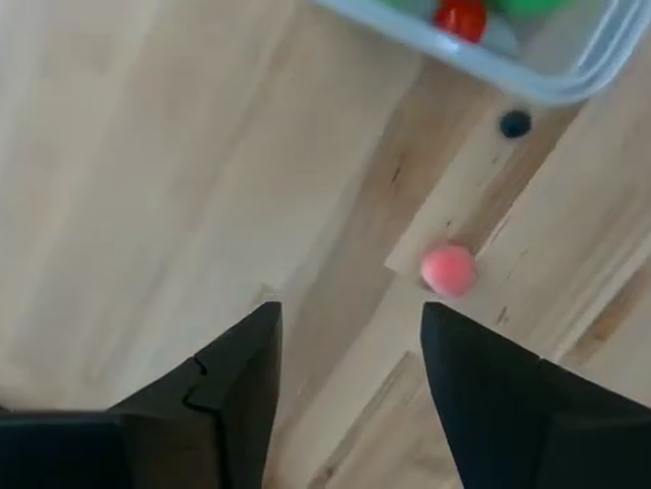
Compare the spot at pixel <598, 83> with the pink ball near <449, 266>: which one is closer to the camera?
the spot at pixel <598, 83>
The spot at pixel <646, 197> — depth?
about 25.3 centimeters
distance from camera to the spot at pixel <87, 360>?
about 28.6 centimeters
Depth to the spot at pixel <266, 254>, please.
about 26.8 centimeters
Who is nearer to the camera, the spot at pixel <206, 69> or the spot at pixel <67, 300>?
the spot at pixel <206, 69>
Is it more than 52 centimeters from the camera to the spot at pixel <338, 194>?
nope
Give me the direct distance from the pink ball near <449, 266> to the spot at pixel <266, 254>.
about 10.9 centimeters
